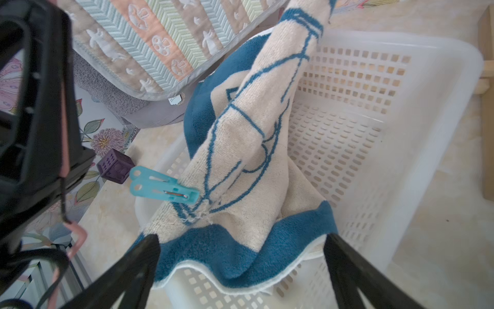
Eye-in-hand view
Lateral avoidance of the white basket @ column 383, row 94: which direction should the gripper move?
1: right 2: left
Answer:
2
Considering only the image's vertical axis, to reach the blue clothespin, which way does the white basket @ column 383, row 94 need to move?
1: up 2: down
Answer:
2
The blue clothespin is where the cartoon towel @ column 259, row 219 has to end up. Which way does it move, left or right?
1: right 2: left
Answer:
2
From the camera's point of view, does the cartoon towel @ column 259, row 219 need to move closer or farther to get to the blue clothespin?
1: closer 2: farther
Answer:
1
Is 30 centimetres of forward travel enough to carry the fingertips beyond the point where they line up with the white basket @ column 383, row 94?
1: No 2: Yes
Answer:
2
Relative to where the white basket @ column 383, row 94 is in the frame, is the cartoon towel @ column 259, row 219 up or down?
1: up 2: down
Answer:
2
